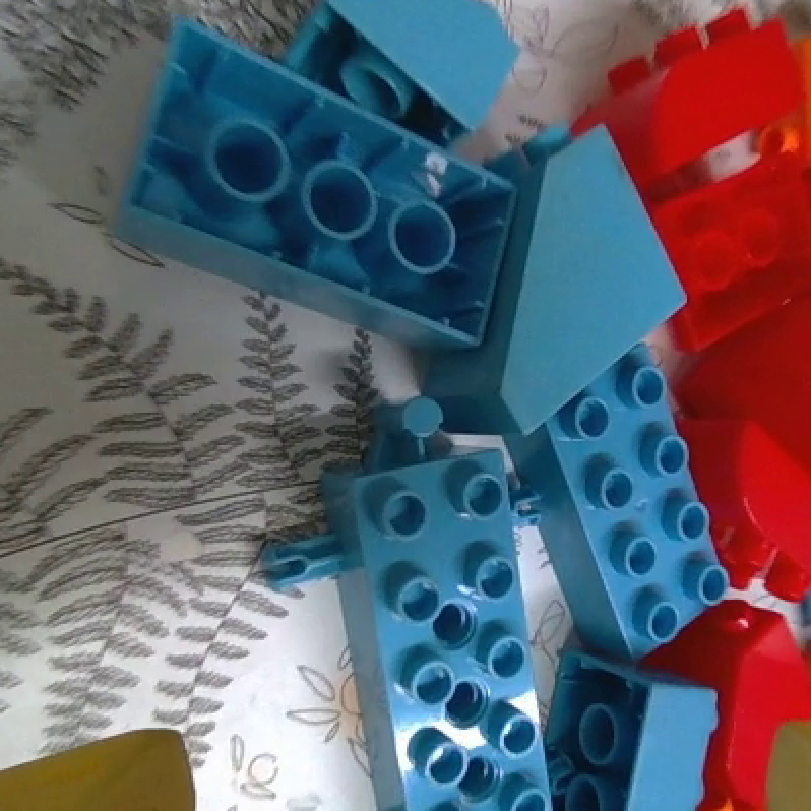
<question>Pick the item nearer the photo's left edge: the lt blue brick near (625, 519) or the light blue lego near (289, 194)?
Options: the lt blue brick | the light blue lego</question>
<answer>the light blue lego</answer>
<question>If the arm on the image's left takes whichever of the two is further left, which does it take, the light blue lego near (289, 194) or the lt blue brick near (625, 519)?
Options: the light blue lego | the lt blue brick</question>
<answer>the light blue lego</answer>
